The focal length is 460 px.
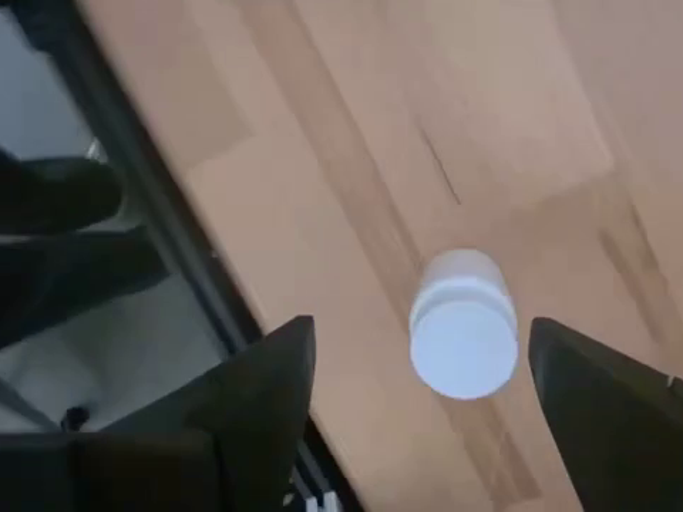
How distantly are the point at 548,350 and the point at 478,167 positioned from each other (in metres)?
0.13

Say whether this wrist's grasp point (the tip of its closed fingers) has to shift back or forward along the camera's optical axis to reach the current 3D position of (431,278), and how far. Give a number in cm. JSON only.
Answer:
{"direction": "forward", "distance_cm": 8.6}

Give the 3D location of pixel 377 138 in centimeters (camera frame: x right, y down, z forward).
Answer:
(1.7, -5.5, 21.5)

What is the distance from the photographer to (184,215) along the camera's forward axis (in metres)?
0.25

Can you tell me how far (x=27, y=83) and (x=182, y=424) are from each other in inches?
50.26

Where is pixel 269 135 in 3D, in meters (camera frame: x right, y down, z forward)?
(-0.034, -0.059, 0.229)

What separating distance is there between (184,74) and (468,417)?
226mm

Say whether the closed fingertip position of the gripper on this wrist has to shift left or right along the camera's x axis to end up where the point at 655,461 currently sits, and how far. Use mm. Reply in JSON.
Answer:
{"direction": "right", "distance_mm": 21}

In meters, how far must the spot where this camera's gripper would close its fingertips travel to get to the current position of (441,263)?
0.10

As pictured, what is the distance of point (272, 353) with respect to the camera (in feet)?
0.26

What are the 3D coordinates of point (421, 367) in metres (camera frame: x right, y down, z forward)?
(0.029, 0.040, 0.164)

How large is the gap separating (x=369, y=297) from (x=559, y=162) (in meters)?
0.11

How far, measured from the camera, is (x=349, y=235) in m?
0.23

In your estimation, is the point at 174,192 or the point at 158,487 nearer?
the point at 158,487

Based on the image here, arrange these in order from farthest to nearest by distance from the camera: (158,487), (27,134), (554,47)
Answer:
1. (27,134)
2. (554,47)
3. (158,487)

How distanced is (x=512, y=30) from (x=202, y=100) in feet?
0.49

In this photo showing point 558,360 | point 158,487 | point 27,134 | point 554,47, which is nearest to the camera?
point 158,487

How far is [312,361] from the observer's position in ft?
0.28

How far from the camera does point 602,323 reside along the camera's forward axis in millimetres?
207

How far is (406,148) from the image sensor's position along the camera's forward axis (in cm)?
21.2

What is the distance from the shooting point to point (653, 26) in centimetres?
17.1

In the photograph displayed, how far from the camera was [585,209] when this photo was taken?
196 millimetres

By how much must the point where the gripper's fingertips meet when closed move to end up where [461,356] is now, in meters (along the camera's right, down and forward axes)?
(0.021, 0.017, 0.052)

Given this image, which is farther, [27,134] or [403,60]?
[27,134]

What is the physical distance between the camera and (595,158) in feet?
0.62
